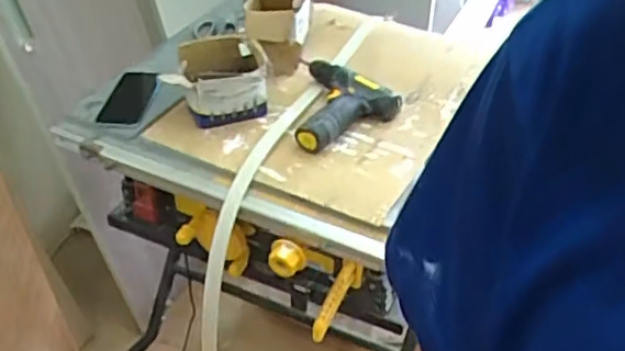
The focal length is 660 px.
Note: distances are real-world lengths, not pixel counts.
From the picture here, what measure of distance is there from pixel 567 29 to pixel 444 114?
0.831 m

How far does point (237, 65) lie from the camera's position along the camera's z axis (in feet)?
3.550

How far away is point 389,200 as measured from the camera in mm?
924

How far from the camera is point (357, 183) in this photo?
95.1 centimetres

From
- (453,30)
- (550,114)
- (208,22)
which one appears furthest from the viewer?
(453,30)

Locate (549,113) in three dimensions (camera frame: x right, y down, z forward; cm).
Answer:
(8.5, -2.2, 23.9)

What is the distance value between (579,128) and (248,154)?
2.573 feet

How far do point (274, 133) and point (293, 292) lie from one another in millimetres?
312

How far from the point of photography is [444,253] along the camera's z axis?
35.3 cm

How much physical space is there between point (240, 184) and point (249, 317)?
946mm

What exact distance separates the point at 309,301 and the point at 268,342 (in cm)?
62.0

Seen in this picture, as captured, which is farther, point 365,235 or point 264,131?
point 264,131

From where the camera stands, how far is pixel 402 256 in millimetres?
391

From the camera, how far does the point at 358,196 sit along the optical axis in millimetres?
934

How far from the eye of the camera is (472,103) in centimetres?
30.2

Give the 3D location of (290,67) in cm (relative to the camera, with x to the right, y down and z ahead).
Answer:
(-3.8, -18.6, 114.6)

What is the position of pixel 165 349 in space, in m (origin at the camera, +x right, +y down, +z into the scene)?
(-0.377, 0.446, 1.688)

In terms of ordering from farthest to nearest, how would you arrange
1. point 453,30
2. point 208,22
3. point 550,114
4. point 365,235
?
point 453,30 → point 208,22 → point 365,235 → point 550,114

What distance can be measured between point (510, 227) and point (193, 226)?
84.1 centimetres

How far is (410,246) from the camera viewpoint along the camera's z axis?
0.380m

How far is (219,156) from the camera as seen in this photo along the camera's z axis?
1004 millimetres

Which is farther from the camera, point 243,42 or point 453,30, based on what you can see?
point 453,30

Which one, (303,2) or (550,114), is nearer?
(550,114)
